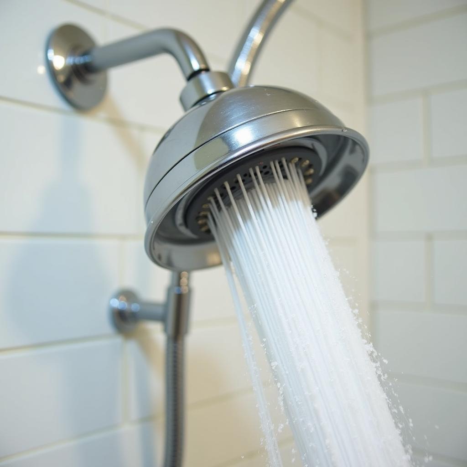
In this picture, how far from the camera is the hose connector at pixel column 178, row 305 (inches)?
Roughly 23.6 in.
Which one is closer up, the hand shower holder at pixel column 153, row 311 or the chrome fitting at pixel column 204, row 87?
The chrome fitting.
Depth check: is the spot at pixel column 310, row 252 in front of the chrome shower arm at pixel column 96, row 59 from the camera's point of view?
Yep.
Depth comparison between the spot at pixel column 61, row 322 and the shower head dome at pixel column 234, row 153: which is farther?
The spot at pixel column 61, row 322.
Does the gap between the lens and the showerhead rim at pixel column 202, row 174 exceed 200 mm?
Yep.
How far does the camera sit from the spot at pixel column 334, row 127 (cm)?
Roughly 44.5 cm.
